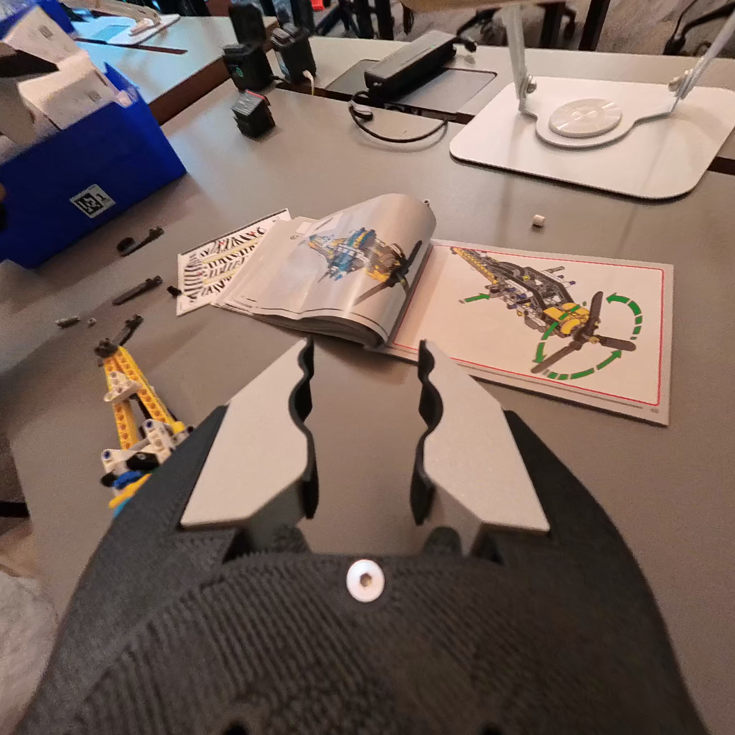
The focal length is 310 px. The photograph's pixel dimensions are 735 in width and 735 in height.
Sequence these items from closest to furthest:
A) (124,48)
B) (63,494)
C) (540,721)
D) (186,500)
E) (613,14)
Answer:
(540,721), (186,500), (63,494), (124,48), (613,14)

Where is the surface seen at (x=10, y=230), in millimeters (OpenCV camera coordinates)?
(-457, -176, 394)

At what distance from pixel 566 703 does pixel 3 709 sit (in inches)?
12.36

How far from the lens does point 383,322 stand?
22.2cm

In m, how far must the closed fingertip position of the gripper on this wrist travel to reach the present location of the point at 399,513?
0.114

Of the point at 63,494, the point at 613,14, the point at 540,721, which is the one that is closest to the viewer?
the point at 540,721

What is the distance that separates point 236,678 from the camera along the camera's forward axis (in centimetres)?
4.0

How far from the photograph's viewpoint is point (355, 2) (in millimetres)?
1901

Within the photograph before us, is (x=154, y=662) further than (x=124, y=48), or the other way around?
(x=124, y=48)

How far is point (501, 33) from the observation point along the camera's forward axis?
1910 millimetres

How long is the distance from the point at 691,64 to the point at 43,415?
0.753 metres

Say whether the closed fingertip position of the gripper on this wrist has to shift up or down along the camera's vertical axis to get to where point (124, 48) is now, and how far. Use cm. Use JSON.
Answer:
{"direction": "up", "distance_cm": 85.4}

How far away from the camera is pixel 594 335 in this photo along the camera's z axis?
0.214m

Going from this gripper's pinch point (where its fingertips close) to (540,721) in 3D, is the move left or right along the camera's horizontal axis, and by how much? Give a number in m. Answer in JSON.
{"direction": "right", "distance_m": 0.021}

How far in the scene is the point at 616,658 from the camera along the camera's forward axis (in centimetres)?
4.4

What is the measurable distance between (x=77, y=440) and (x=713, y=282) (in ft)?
1.701

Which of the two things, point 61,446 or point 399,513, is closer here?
point 399,513

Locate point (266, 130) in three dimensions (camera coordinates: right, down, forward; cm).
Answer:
(-15.6, -36.7, 47.8)

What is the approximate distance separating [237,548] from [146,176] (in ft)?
1.889

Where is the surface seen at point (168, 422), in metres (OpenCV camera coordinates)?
(-0.144, 0.039, 0.222)

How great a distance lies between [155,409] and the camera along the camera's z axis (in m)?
0.228

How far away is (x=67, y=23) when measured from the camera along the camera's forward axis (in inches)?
47.12

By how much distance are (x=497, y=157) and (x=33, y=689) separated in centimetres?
55.3

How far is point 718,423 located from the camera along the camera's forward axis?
176 millimetres

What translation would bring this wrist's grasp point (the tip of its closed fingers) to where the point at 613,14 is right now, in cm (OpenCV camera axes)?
(140.3, -199.8, 160.6)

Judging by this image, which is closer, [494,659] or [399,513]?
[494,659]
